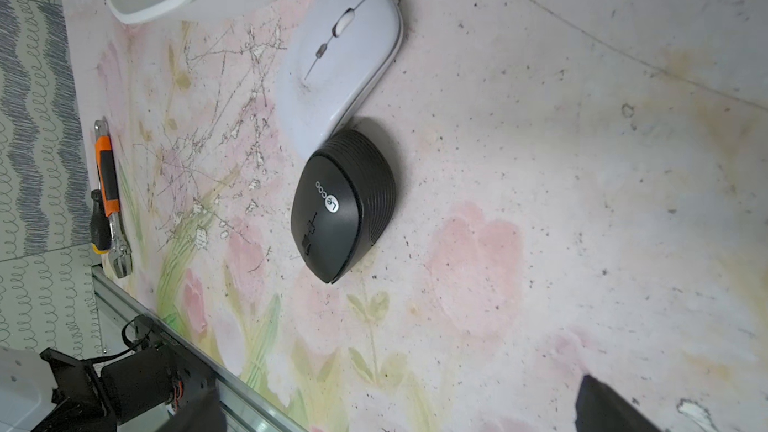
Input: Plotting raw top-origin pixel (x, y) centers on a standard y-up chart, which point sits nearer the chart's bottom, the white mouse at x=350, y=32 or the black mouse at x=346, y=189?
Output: the white mouse
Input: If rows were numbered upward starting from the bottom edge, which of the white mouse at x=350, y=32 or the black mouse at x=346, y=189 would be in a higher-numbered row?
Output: the white mouse
